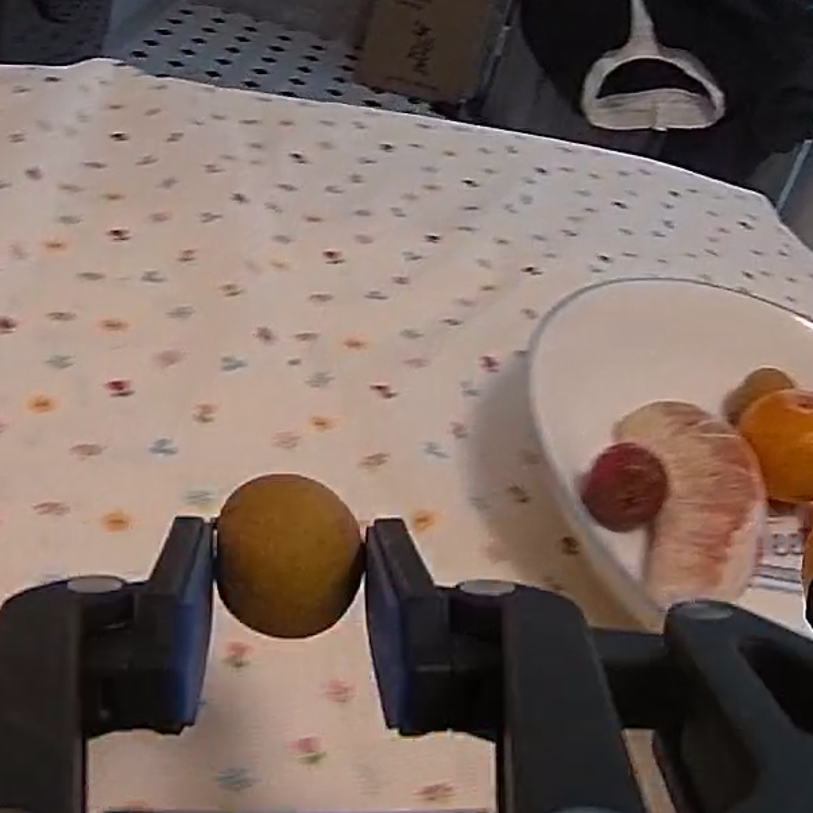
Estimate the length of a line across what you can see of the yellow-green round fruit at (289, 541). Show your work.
Physical span ~ 2.5 cm
Edges: (289, 475), (289, 638)
Apparent span = 638 - 475 = 163 px
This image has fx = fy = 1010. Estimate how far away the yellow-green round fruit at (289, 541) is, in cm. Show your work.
Distance = focal length * physical span / apparent span = 1010 * 2.5 / 163 = 15.5 cm
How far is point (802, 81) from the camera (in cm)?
111.5
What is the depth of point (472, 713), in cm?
10.1
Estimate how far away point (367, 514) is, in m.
0.28
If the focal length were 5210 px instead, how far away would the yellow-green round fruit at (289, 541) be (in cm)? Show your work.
Distance = focal length * physical span / apparent span = 5210 * 2.5 / 163 = 79.9 cm
